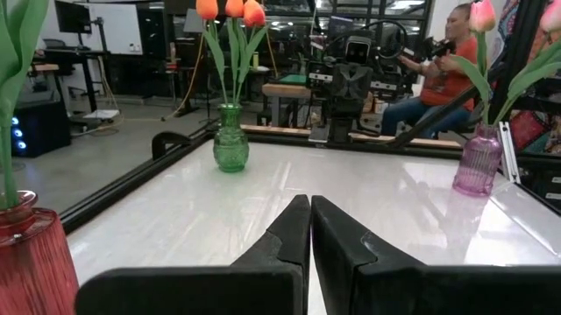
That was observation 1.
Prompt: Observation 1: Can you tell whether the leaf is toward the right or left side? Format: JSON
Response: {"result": "right"}

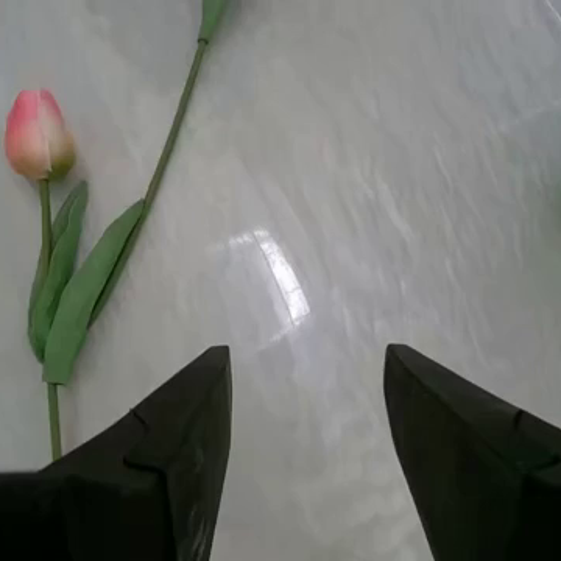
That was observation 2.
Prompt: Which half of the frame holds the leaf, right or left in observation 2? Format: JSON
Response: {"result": "left"}

